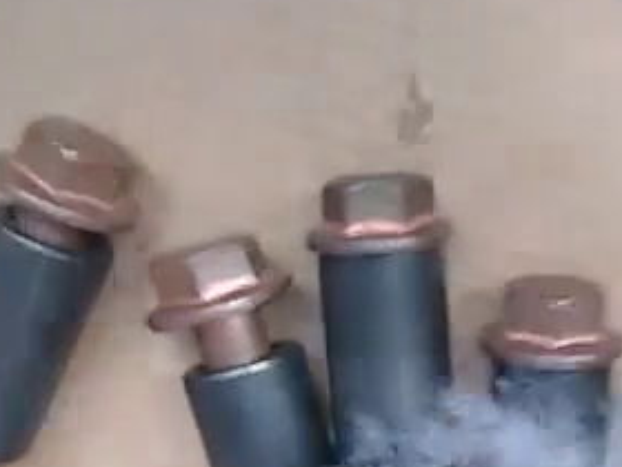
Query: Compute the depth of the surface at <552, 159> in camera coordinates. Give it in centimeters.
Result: 14.6
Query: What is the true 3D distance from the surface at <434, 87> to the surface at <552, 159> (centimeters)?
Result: 2.0
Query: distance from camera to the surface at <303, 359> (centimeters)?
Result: 15.0
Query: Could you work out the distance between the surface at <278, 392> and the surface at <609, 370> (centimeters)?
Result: 4.9
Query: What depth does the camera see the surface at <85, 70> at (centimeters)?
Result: 15.7
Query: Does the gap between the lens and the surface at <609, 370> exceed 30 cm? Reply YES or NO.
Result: NO.
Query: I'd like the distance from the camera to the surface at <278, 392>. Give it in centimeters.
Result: 14.6
